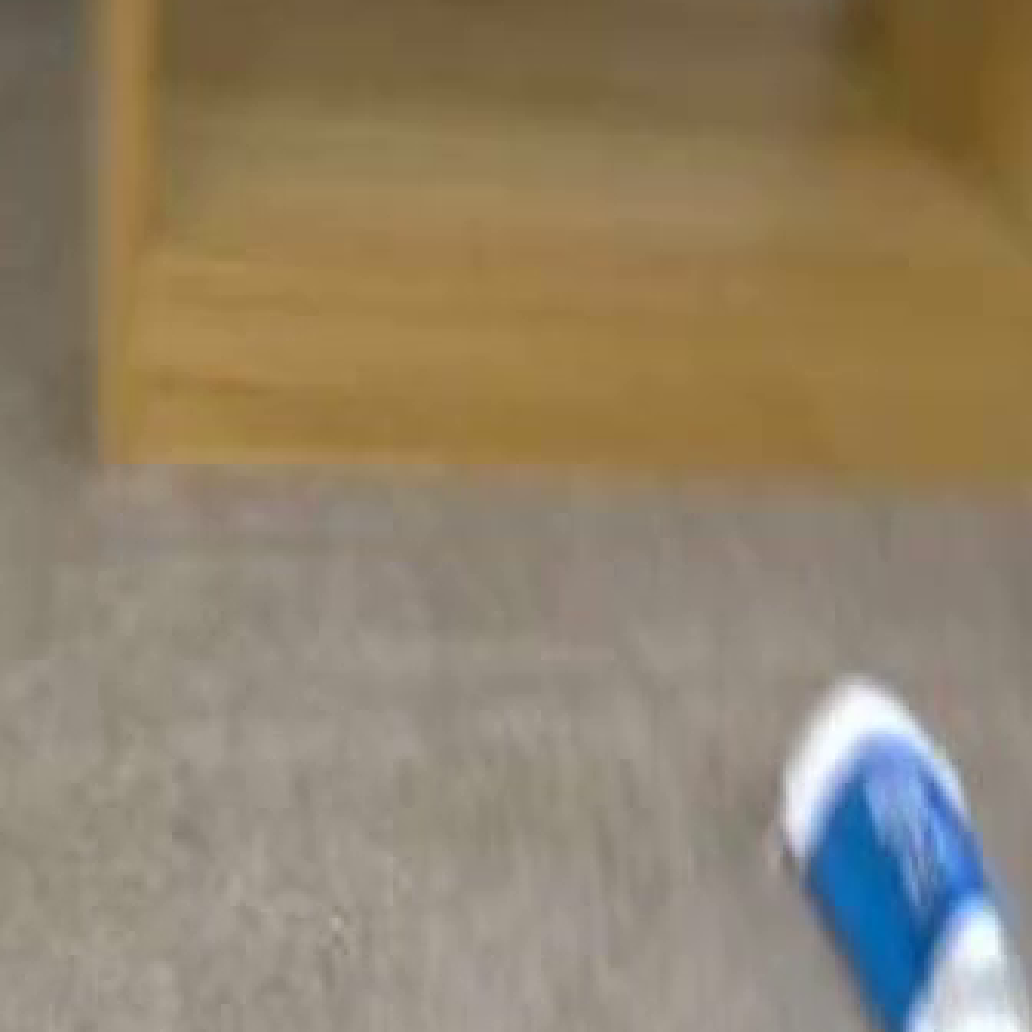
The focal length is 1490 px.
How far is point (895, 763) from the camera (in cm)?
60.5
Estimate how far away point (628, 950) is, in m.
0.607
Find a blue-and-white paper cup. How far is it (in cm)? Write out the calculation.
Position in the image: (910, 929)
Opposite edges: (825, 929), (987, 870)
Size in the image = sqrt((987 - 825)**2 + (929 - 870)**2) = 172 px
True size ~ 6.9 cm
Depth = focal length * true size / size in the image = 1490 * 6.9 / 172 = 59.8 cm
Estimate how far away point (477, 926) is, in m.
0.602
